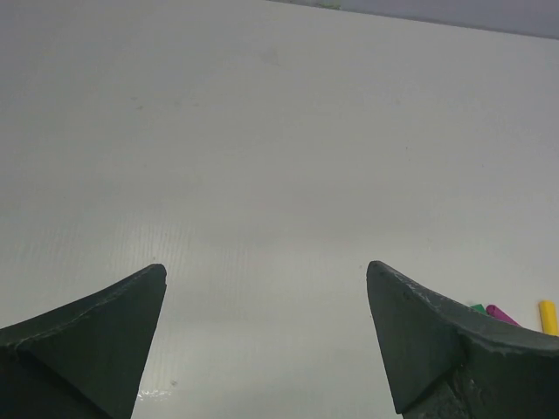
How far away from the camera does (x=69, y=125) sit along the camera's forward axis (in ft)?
1.109

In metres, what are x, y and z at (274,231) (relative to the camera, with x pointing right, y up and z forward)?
(-0.009, -0.018, 0.323)

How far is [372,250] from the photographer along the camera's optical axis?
331mm

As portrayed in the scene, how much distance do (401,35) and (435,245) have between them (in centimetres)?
32.7

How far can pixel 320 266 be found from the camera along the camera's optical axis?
316 mm

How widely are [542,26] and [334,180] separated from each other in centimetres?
51.4

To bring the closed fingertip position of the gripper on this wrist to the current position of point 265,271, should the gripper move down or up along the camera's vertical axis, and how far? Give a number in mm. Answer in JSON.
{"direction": "down", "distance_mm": 28}

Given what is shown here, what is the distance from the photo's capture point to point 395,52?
1.546 feet

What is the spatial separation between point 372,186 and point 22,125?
14.11 inches

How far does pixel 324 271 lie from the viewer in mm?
314

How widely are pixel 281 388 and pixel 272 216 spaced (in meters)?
0.149

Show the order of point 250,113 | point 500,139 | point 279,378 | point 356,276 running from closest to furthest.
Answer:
point 279,378, point 356,276, point 250,113, point 500,139

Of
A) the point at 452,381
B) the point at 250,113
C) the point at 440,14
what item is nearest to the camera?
the point at 452,381

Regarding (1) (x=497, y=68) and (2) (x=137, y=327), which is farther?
(1) (x=497, y=68)

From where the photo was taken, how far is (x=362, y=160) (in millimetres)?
379

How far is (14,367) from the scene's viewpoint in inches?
2.44

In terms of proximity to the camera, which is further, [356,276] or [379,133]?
[379,133]

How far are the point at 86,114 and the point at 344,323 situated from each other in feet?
1.073

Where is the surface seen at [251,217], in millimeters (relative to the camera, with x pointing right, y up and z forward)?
(-31, -5, 326)

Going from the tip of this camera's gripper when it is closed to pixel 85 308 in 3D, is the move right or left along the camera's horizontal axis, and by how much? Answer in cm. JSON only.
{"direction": "left", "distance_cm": 4.4}

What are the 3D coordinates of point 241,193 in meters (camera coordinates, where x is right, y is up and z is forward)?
(-0.042, 0.019, 0.335)

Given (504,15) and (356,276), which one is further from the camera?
(504,15)

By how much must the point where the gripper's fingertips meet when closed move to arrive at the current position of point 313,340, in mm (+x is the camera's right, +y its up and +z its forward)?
(33, -83, 138)

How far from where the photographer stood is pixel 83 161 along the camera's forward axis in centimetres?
32.3

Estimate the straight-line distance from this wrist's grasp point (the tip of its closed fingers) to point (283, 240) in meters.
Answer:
0.173

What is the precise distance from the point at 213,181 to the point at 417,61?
0.340m

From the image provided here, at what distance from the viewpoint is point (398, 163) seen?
15.13 inches
